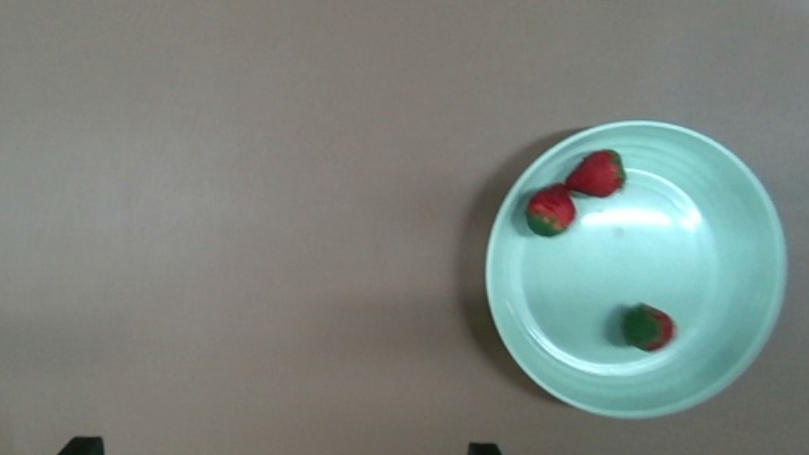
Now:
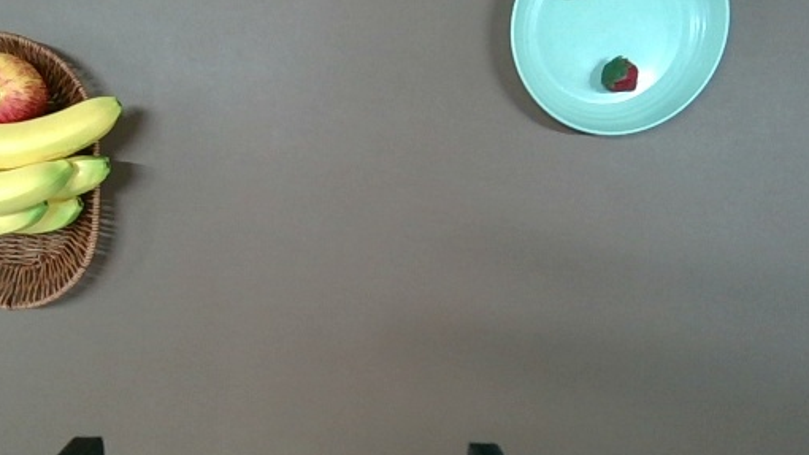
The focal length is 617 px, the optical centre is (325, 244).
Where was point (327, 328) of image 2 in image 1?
out of view
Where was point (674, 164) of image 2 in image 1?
[743, 426]
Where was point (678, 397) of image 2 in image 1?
out of view
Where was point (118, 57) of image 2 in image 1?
out of view
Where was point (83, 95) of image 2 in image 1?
out of view
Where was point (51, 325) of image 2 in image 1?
out of view
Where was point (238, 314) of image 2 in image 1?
out of view
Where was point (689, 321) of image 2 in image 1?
out of view
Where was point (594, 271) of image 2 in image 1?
out of view
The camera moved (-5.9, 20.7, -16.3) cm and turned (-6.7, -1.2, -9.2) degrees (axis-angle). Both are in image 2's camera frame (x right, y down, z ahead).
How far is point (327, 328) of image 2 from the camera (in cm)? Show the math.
In image 1: out of view, so can't triangulate
Depth ≈ 65.8 cm
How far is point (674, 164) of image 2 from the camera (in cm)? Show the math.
In image 1: (743, 426)
Lens distortion: small
Corrected for the turn = (743, 426) rotated by (6.7, 1.2, 9.2) degrees = (719, 416)
Parallax in y = 416 - 164 = 252 px
Pixels from centre = 416 - 244 = 172 px
Depth = (focal length * move down - pixels from centre * move ahead) / parallax = (617 * 20.7 - 172 * (-16.3)) / 252 = (12771.9 - (-2803.6)) / 252 = 15575.5 / 252 = 61.8 cm
